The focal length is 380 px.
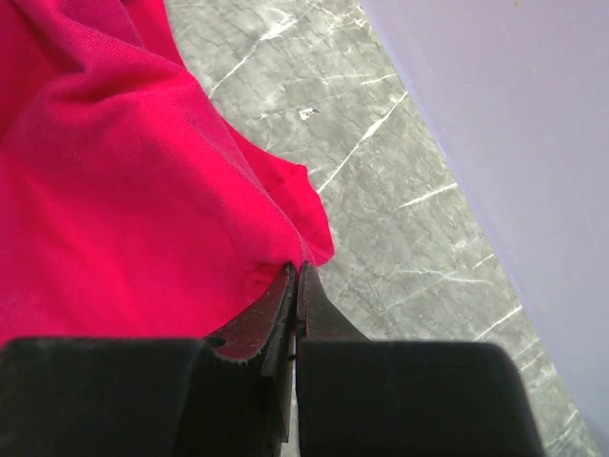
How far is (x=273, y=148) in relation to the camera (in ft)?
0.847

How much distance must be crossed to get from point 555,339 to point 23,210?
0.451 metres

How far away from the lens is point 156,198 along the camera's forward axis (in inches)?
6.44

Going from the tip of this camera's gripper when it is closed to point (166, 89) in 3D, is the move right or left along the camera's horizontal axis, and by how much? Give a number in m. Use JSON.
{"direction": "left", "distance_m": 0.051}

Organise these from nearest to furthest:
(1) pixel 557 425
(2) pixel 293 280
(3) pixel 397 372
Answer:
(3) pixel 397 372 < (2) pixel 293 280 < (1) pixel 557 425

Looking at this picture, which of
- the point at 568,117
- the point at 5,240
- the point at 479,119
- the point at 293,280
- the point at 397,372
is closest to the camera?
the point at 397,372

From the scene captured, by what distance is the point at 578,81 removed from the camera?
0.715ft

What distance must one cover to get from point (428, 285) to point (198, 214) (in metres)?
0.225

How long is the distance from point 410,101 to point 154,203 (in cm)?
22.8

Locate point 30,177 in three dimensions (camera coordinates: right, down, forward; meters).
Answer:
(-0.127, -0.022, 0.167)

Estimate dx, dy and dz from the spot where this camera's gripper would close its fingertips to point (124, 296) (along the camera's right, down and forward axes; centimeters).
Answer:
(-8.7, 1.6, 3.3)

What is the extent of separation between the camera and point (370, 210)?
0.963ft

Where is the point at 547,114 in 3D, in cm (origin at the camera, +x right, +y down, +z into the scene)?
(15.4, -7.3, 24.3)

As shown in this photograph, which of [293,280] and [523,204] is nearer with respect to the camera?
[293,280]

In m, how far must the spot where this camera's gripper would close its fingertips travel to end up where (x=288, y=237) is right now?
0.015

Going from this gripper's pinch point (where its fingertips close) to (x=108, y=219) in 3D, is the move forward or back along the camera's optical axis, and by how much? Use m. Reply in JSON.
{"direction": "forward", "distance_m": 0.024}

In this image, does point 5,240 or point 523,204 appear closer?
point 5,240

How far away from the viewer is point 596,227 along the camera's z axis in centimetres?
26.8

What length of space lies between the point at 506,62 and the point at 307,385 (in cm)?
27.2

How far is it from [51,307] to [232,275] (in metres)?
0.088

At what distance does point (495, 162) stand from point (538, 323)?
19.2 centimetres

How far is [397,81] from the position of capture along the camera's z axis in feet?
0.993

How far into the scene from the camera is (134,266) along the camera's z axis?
7.10 inches

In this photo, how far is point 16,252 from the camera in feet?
0.558

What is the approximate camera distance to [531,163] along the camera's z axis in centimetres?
27.3

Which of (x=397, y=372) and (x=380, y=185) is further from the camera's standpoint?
(x=380, y=185)

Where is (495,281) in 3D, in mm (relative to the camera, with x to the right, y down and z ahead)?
(176, 53, 357)
